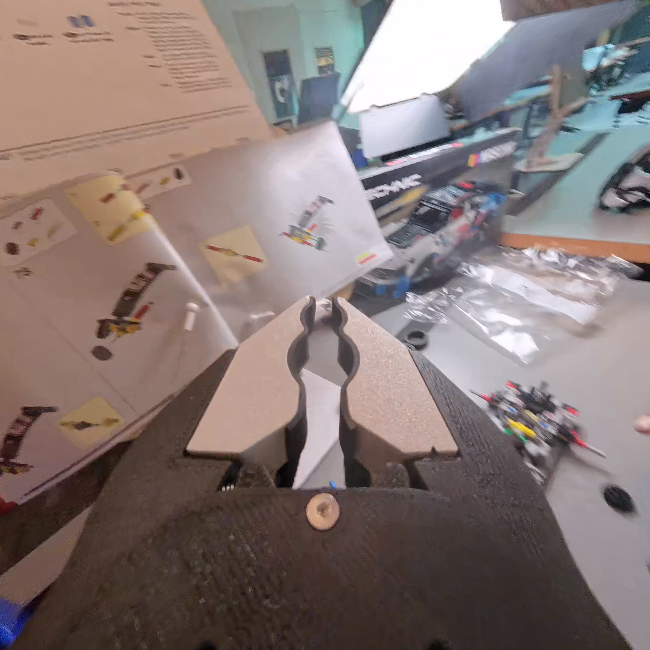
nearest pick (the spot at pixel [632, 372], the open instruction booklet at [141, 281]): The open instruction booklet at [141, 281].
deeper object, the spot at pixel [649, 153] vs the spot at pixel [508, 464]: The spot at pixel [649, 153].
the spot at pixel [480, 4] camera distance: 329 mm.
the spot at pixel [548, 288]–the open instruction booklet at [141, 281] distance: 603 mm.
